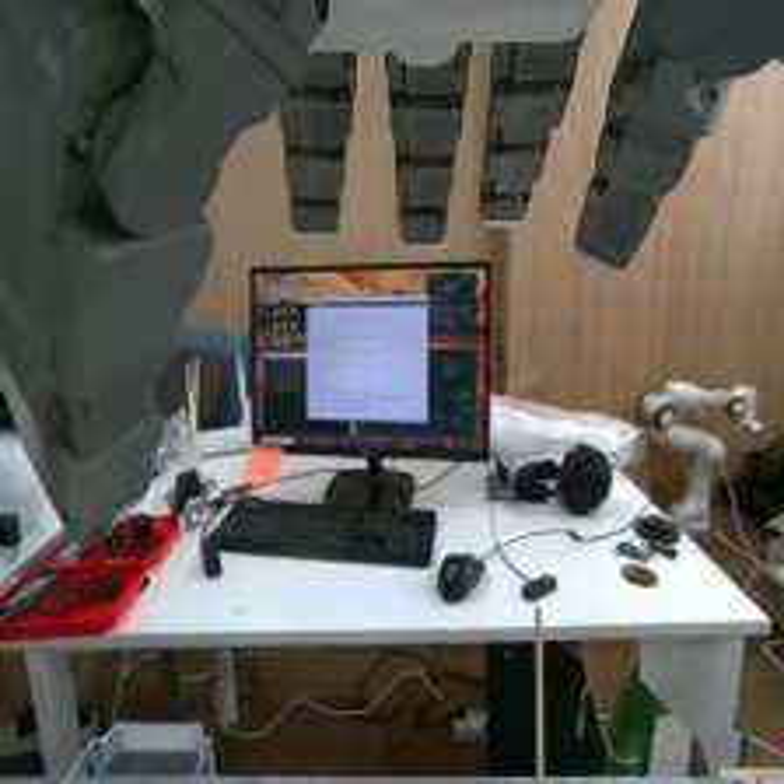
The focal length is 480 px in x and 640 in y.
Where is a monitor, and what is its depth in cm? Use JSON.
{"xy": [372, 358], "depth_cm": 105.3}
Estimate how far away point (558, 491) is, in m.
1.031
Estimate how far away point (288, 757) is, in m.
1.456
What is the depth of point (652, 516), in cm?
96.1
